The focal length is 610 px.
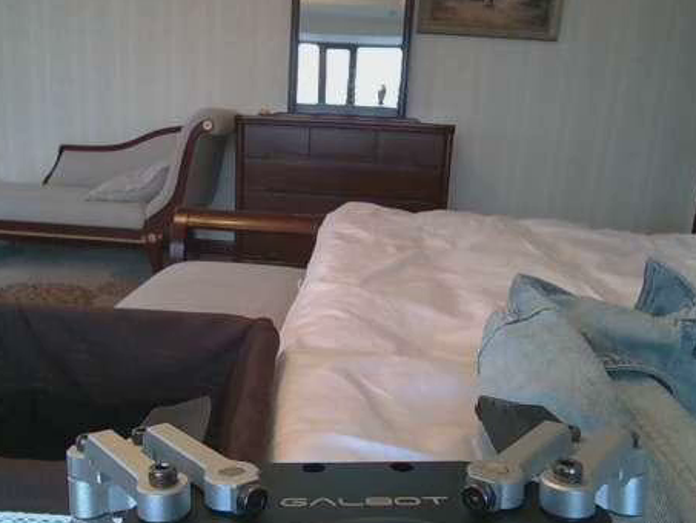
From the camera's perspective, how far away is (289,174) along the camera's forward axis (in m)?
3.272

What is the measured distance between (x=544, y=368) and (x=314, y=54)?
3405 mm

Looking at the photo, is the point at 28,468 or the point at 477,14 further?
the point at 477,14

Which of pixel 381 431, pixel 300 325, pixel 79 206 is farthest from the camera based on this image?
pixel 79 206

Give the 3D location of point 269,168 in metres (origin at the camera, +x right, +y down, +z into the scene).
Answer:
(-0.424, -0.503, 3.268)

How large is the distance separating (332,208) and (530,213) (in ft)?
4.309

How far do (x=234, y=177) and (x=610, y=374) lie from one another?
323.3 centimetres

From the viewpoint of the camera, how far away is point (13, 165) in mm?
3750

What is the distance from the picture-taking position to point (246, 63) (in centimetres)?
362.1

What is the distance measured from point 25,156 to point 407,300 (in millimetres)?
3657

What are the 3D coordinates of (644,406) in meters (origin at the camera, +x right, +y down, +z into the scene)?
(0.212, 0.104, 0.443)

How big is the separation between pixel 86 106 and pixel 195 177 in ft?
3.626

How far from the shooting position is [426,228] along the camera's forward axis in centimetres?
152.9

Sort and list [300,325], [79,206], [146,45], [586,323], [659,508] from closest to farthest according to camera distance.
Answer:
[659,508], [586,323], [300,325], [79,206], [146,45]

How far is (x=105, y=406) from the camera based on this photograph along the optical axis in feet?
2.153

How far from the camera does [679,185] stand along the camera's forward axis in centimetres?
377.4

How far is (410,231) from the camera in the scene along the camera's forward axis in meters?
1.477

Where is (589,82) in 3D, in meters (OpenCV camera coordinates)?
(1.415, -1.053, 3.647)

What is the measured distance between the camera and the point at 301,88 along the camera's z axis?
361.7 cm

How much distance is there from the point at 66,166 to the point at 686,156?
3752 millimetres

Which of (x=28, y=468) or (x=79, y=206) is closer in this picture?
(x=28, y=468)

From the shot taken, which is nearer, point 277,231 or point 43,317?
point 43,317

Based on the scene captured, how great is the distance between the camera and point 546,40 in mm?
3591
